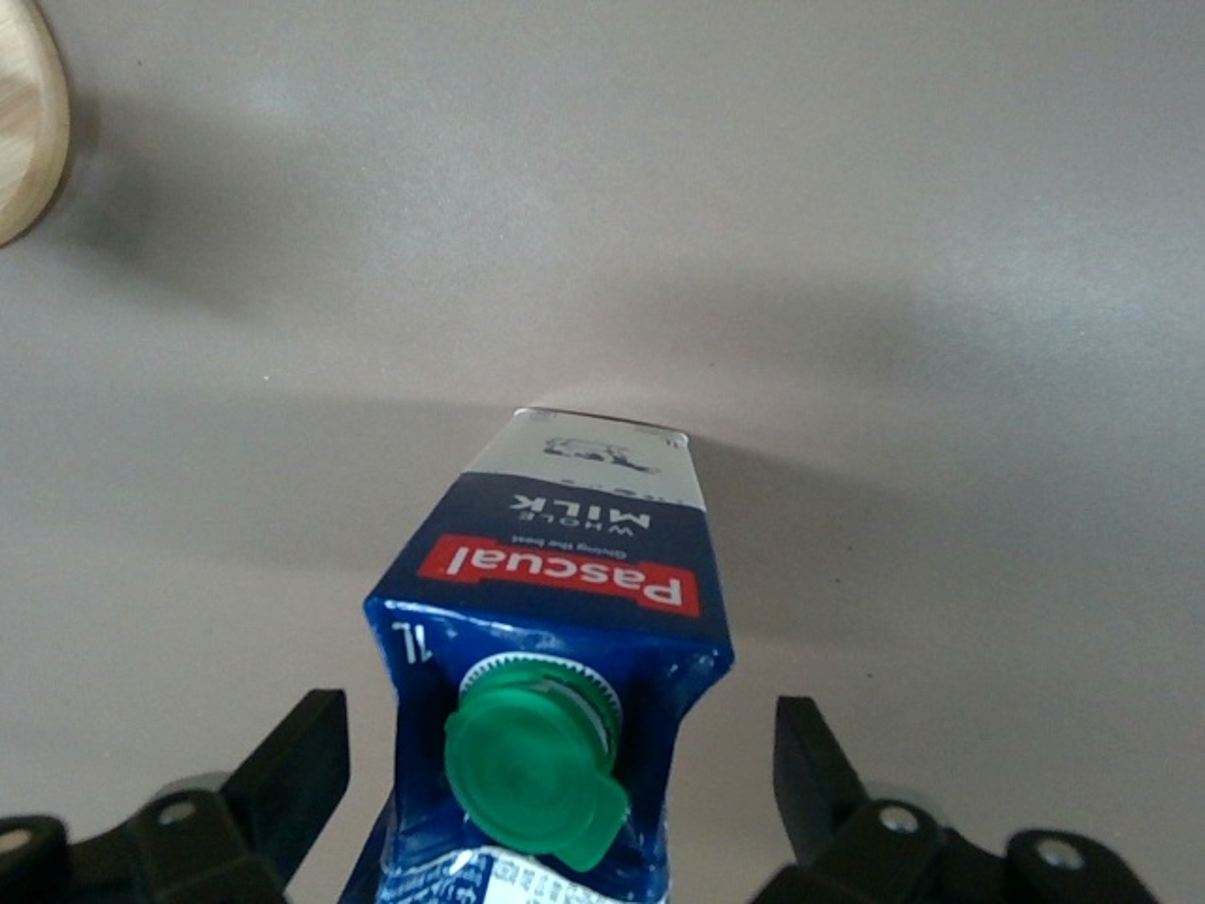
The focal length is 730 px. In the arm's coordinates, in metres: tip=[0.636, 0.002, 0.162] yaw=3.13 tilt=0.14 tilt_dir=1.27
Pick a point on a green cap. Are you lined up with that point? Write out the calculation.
Green cap: pixel (545, 771)
Spot straight below the gripper: (562, 736)
Gap right in the picture: about 0.002 m
Gap up in the picture: about 0.017 m (measured parallel to the ground, though from here the point appears below the landing spot)
Picture right, in the arm's axes = (cos(yaw), sin(yaw)) = (cos(3.13), sin(3.13)) = (-1.000, 0.012)
Picture up, in the arm's axes = (-sin(yaw), cos(yaw)) = (-0.012, -1.000)
Move = gap right * picture right + gap up * picture up = 0.002 * (-1.000, 0.012) + 0.017 * (-0.012, -1.000) = (-0.002, -0.017) m
Goal = tip + move = (0.636, 0.002) + (-0.002, -0.017) = (0.634, -0.015) m
Distance to move = sqrt((-0.002)^2 + (-0.017)^2) = 0.017 m
Lined up (within 0.02 m)? 0.017 < 0.02, so yes
